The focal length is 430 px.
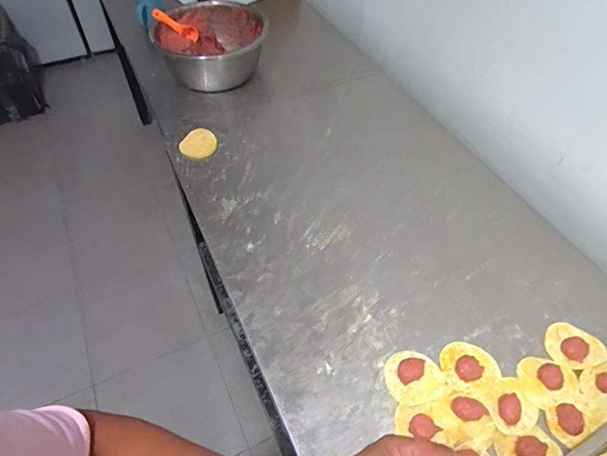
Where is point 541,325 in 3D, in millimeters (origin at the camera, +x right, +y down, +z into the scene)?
(382, 157, 704)

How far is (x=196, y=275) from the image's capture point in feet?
5.429

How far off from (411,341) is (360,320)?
0.085 metres

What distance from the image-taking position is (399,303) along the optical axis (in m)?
0.721

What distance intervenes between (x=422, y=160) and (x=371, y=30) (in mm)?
557

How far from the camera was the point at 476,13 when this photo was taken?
1.223 metres

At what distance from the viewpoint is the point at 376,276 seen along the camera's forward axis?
756 mm

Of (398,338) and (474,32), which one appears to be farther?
(474,32)

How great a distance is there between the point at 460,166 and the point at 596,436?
0.536 m

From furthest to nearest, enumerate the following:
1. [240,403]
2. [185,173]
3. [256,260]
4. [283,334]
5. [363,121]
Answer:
[240,403] > [363,121] > [185,173] > [256,260] > [283,334]

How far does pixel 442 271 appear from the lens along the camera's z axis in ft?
2.491

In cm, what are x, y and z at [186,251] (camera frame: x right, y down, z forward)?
(-46.2, 9.3, 167.9)

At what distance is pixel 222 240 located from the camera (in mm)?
801

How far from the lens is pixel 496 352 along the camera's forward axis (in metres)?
0.675

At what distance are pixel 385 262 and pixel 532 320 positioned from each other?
0.817 ft

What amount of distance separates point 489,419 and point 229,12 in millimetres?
1131

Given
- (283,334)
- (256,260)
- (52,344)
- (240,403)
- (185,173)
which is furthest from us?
(52,344)

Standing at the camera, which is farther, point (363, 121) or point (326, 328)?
point (363, 121)

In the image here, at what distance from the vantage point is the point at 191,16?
1.136 meters

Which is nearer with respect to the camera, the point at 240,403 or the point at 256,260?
the point at 256,260

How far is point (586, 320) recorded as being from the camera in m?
0.708

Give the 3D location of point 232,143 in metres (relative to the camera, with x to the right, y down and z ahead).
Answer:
(-0.161, -0.193, 0.968)

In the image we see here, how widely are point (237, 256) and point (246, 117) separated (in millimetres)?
396
